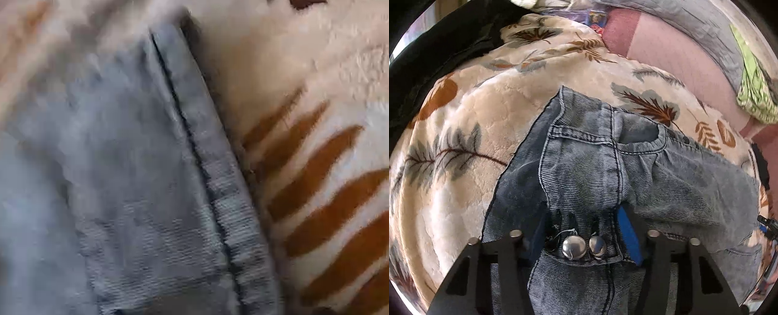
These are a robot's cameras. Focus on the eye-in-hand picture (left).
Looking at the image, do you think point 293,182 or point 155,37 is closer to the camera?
point 293,182

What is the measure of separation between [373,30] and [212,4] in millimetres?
87

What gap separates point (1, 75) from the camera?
26.9cm

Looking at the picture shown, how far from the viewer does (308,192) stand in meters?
0.13

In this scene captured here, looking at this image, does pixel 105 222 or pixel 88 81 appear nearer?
pixel 105 222

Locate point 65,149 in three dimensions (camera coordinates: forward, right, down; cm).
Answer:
(16.5, -5.9, -0.5)

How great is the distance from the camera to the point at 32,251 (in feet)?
0.51

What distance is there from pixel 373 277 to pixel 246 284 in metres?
0.04

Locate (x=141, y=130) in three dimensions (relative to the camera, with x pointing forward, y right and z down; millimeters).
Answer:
(153, -22, -11)

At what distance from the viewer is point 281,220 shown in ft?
0.42

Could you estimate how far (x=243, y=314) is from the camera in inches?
4.33

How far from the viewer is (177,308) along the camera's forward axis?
11.8 centimetres

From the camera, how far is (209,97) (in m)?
0.15

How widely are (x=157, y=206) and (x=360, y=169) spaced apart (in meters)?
0.08

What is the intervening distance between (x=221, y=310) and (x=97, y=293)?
50mm

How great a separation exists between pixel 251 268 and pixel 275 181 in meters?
0.04

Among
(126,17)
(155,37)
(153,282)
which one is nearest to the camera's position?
(153,282)

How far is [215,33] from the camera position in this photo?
183mm

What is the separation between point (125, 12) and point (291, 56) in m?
0.12

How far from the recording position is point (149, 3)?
21.7 centimetres

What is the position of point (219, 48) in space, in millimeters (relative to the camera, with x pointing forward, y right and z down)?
(177, 11, -54)

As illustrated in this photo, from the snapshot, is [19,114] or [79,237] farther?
[19,114]

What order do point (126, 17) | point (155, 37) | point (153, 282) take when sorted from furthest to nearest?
point (126, 17), point (155, 37), point (153, 282)
